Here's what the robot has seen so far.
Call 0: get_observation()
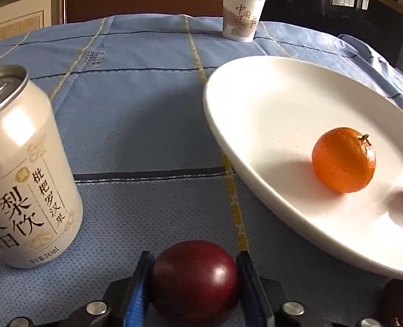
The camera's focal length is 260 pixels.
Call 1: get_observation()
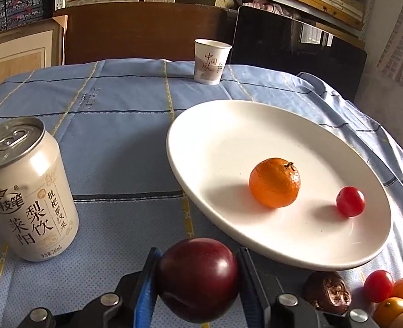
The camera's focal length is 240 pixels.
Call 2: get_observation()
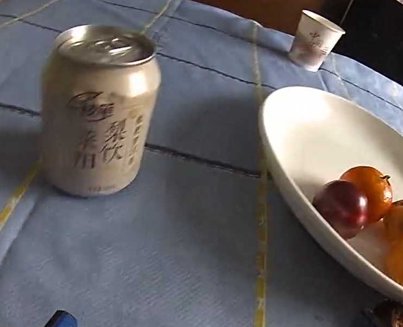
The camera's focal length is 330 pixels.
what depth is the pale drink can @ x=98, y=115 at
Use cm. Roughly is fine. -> Approx. 16 centimeters.
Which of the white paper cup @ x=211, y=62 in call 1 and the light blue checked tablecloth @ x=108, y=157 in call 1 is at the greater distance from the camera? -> The white paper cup.
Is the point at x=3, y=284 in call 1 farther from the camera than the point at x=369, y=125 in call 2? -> Nope.
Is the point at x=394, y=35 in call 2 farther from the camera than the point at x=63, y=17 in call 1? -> Yep.
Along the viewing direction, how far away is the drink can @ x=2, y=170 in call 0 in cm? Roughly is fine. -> Approx. 7 centimeters.
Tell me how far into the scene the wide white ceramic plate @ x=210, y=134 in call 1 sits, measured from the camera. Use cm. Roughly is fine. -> Approx. 28 centimeters.
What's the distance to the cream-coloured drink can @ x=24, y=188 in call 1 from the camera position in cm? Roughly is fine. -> Approx. 10 centimeters.
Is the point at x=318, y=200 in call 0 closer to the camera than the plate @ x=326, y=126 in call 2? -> Yep.
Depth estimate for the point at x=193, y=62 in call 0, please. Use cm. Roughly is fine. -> Approx. 31 centimeters.
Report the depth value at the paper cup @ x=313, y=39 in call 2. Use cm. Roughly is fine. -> Approx. 46 centimeters.
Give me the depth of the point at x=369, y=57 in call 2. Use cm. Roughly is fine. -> Approx. 118 centimeters.
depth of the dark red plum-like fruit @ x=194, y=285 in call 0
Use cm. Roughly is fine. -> Approx. 9 centimeters.
